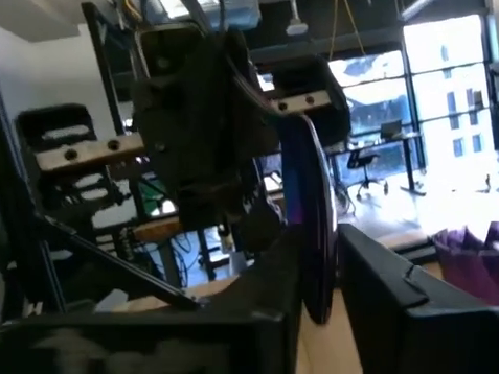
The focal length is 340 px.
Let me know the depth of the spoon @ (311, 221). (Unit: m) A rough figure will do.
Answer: About 0.09 meters.
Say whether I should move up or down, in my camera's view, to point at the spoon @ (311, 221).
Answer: Nudge it up.
